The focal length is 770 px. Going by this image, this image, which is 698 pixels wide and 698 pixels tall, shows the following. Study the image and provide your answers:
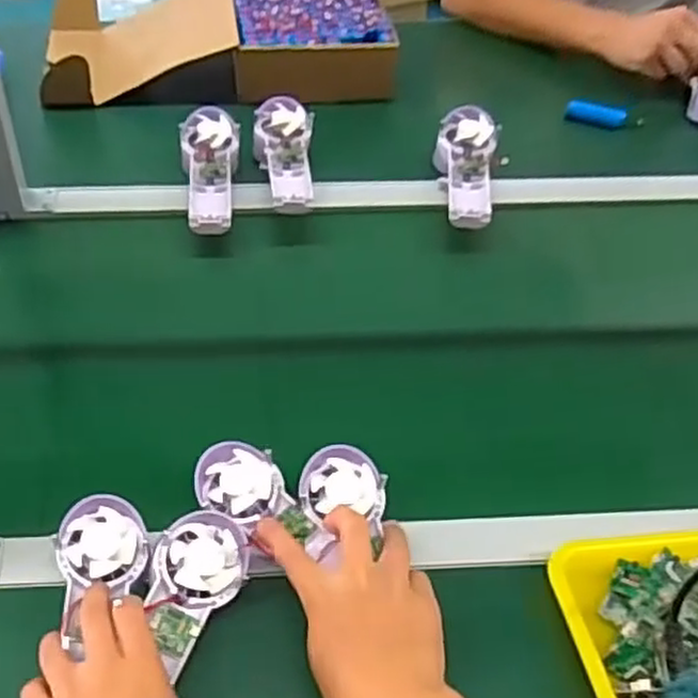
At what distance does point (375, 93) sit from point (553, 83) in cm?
30.7

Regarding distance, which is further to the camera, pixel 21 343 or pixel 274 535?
pixel 21 343

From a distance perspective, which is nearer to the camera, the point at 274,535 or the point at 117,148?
the point at 274,535

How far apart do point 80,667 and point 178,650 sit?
0.218 ft

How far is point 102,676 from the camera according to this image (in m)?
0.418

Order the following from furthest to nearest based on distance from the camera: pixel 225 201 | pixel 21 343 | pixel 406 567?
1. pixel 21 343
2. pixel 225 201
3. pixel 406 567

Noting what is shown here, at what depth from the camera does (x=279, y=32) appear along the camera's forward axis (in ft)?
3.163

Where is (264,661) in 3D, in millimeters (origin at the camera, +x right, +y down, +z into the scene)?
(-57, 209, 489)

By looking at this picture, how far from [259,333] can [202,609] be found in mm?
507

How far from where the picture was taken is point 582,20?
1.079 metres

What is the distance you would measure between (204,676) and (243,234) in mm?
505

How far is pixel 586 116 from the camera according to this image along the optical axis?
3.365 ft

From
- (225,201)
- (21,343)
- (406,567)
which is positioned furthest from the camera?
(21,343)

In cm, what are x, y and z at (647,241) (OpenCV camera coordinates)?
(30.4, -10.4, 87.7)

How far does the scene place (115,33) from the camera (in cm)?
106.2

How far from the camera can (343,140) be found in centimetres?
123.3

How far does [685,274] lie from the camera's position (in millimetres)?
897

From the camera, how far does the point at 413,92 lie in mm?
1238

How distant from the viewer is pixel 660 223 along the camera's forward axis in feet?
2.873

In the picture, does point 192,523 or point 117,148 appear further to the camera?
point 117,148

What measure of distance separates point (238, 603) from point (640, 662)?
272mm

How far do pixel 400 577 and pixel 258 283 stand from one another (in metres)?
0.489

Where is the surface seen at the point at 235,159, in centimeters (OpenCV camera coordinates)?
(-12.7, -20.0, 85.9)
